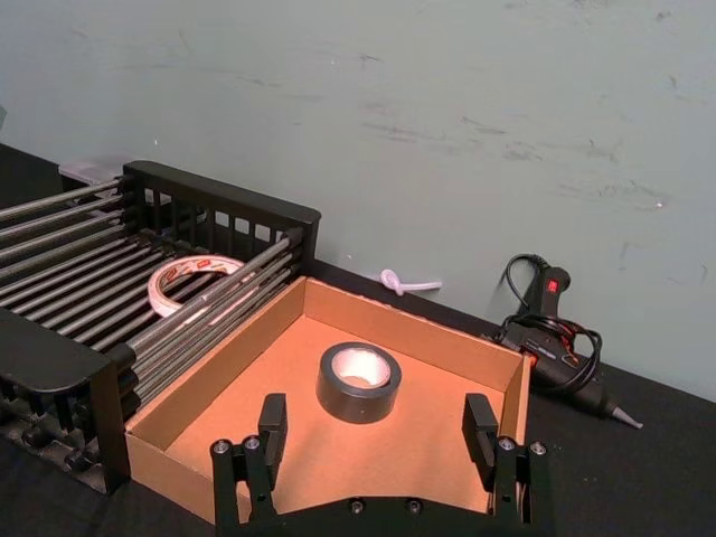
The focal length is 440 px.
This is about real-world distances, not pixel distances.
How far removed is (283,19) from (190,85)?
0.475 ft

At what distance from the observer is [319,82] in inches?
17.10

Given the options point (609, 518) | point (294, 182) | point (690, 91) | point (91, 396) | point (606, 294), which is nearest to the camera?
point (91, 396)

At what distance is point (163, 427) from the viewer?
10.11 inches

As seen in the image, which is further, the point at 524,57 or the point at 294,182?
the point at 294,182

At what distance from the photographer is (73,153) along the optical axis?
24.91 inches

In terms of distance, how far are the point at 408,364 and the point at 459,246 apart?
0.448ft

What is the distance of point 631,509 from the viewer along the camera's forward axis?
11.03 inches

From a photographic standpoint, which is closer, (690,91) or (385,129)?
(690,91)

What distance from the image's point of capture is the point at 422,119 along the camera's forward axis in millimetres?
407

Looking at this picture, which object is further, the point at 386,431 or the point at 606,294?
the point at 606,294

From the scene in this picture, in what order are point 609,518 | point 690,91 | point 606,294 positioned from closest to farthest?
point 609,518, point 690,91, point 606,294

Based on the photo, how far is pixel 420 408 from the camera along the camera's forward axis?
1.082 feet

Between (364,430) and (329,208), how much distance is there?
0.260 metres

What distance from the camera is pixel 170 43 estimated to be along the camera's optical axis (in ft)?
1.606

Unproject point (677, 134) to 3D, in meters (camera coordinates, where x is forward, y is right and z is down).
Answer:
(0.333, 0.242, -0.107)

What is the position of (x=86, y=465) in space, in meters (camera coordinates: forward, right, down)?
(0.238, -0.149, 0.104)

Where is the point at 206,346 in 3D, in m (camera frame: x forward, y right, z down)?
(0.286, -0.100, 0.046)

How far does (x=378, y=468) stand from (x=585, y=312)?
0.257m

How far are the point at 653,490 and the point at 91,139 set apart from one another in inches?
28.75

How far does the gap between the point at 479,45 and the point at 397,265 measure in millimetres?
222

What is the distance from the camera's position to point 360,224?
477 mm

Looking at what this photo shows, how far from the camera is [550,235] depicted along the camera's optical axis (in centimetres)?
39.9
